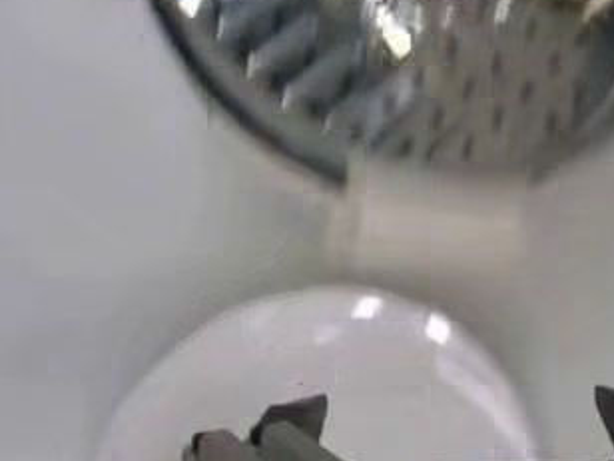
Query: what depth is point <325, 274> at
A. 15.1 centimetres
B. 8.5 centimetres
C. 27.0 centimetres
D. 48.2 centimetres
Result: D
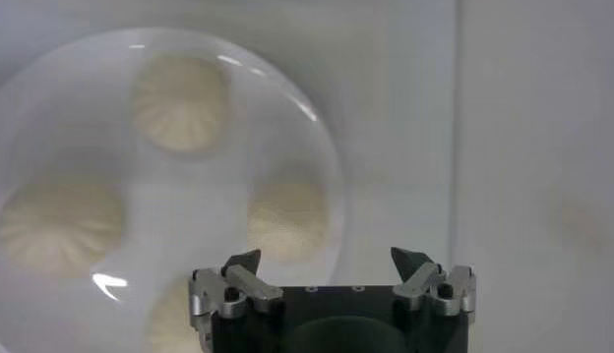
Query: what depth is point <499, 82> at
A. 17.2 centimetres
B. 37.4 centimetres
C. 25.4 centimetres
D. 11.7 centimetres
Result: B
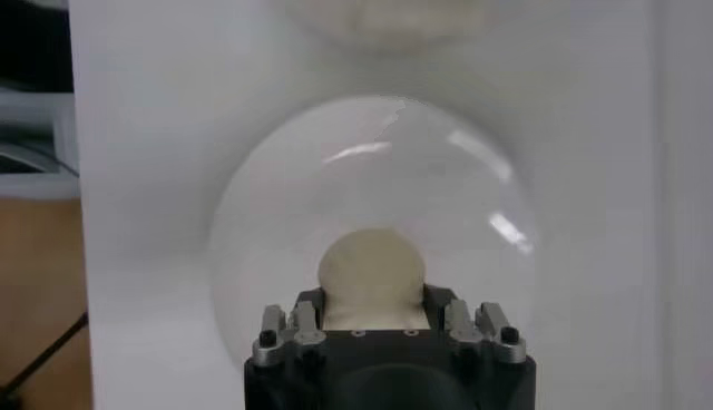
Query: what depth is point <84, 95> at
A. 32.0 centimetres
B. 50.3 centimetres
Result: A
